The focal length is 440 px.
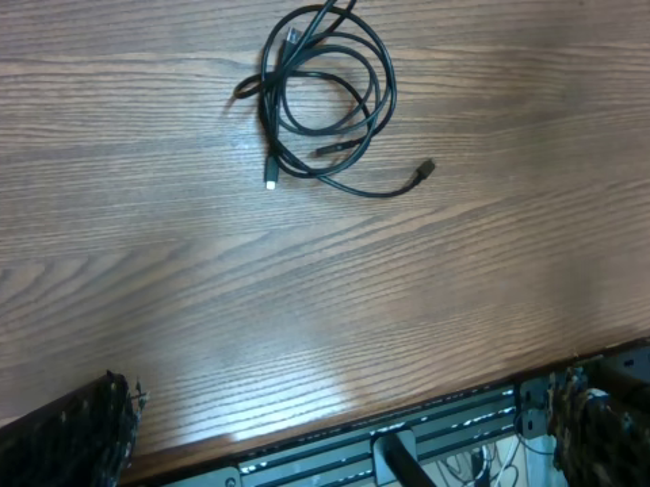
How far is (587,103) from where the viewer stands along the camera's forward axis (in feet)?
1.614

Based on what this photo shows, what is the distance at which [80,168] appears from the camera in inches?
14.65

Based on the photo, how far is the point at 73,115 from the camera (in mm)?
368

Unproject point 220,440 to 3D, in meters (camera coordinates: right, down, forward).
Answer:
(-0.098, 0.186, 0.418)

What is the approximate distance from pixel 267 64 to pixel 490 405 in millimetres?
418

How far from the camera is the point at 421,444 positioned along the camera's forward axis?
1.473 ft

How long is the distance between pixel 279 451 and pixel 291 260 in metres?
0.180

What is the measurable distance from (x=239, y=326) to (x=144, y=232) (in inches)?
4.68

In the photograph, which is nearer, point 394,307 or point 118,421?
point 118,421

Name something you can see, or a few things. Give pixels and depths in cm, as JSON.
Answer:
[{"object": "black metal rail", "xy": [457, 409], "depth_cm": 45.7}]

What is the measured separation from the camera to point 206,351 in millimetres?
408

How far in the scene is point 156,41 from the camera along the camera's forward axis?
1.242ft

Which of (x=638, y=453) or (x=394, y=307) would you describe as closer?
(x=638, y=453)

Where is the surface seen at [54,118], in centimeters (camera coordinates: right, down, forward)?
(-21.8, -10.1, 36.5)

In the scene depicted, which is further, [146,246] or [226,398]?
[226,398]

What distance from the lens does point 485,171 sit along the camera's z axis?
0.466 m

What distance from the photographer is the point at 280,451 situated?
0.414 meters

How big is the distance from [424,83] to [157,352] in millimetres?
363
